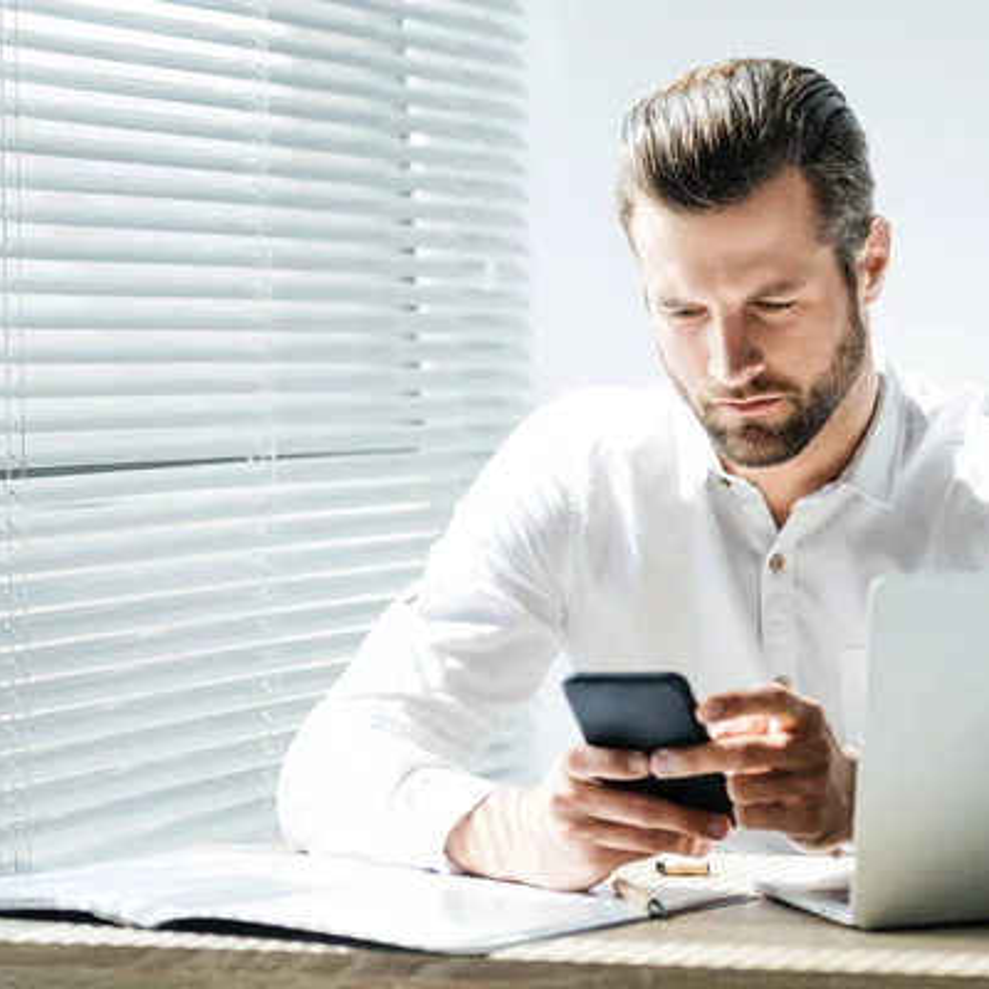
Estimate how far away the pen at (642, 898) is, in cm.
158.3
